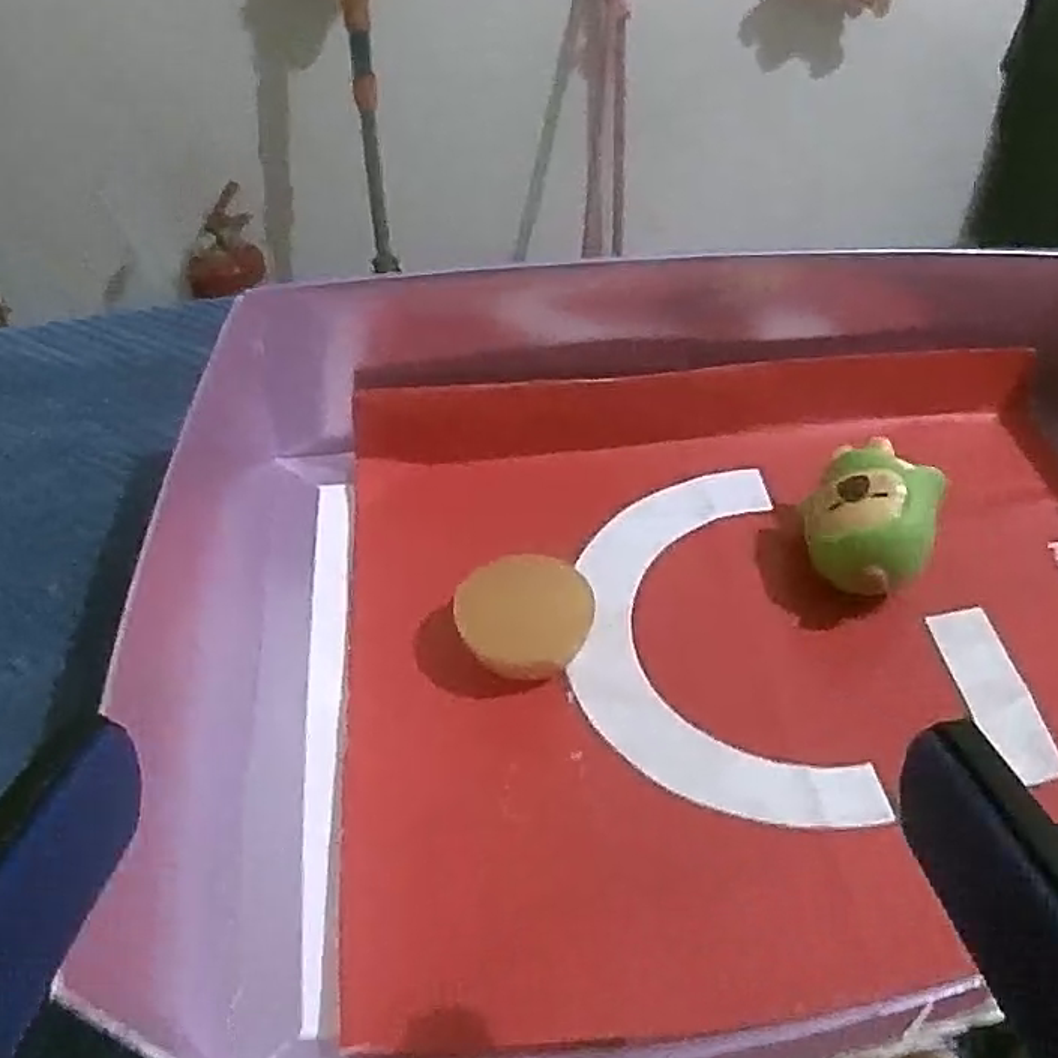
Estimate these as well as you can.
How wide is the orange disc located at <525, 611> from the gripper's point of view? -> 37 millimeters
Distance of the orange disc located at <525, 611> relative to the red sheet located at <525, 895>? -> About 78 millimeters.
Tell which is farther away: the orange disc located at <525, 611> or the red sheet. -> The orange disc is the more distant one.
